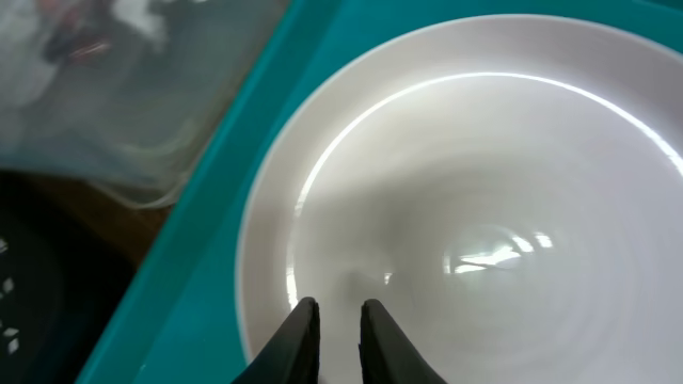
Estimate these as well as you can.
Input: Looking at this photo, what's the depth of the pale pink plate at (481, 213)?
Output: 0.135 meters.
Input: Not the pixel distance, the real one: how far is the pale pink plate at (481, 213) from pixel (345, 200)?
Output: 0.054 meters.
Input: From the viewpoint of this shot, is pixel (63, 37) under 0.4 meters away? Yes or no?
Output: Yes.
Input: For this image, is the camera closer to pixel (616, 319) or not, when compared with pixel (130, 317)? Yes or no?
Output: Yes.
Input: Tell me how far it is between pixel (642, 354) and pixel (329, 285).
Output: 0.109 meters.
Input: Let me know the depth of pixel (642, 354).
Output: 0.114 meters.
Input: What is the distance between pixel (457, 230) and pixel (616, 319), measured point to point?
Output: 0.060 meters.
